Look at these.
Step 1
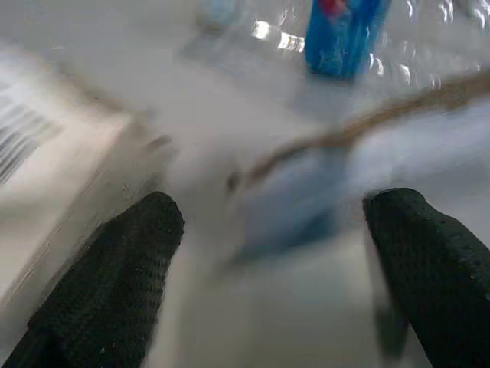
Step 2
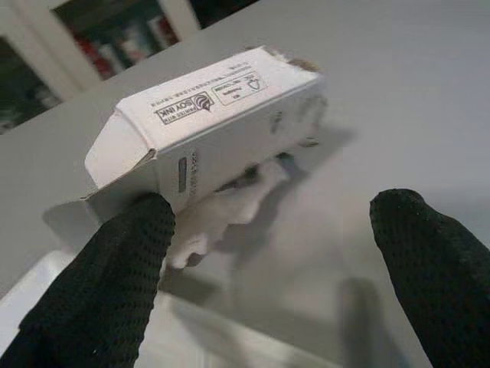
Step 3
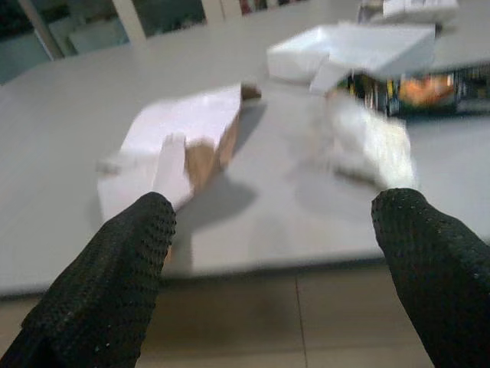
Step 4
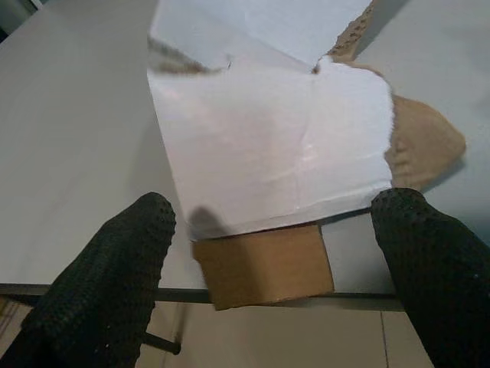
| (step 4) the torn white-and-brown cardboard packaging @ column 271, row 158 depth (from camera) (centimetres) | 11 |
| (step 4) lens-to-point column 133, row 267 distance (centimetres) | 7 |
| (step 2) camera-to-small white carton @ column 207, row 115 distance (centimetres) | 12 |
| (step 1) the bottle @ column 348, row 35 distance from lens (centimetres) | 13 |
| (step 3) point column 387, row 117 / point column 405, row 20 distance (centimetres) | 26 |
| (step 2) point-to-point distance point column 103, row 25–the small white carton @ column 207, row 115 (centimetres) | 87 |
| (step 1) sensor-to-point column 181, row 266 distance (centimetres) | 10 |
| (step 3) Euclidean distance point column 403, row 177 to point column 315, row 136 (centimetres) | 8 |
